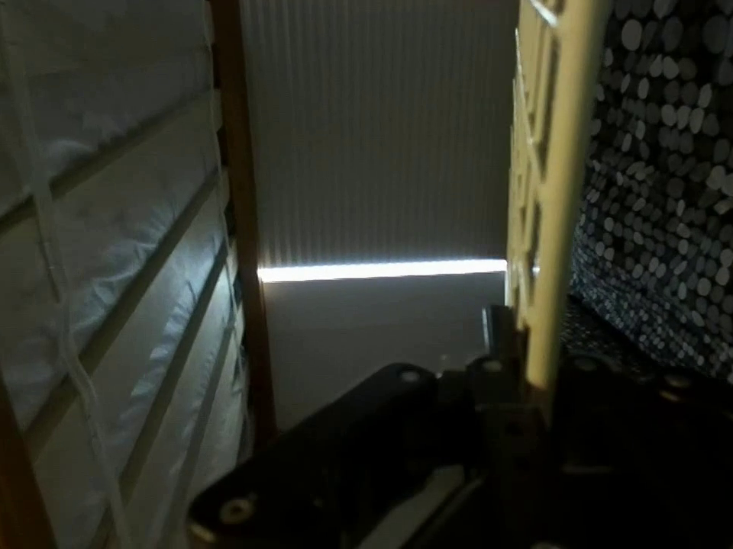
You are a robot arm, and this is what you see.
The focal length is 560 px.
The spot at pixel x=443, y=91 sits 1.23 meters from the camera.
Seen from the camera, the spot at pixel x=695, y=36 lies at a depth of 0.68 meters.
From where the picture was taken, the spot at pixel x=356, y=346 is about 1.48 meters away.
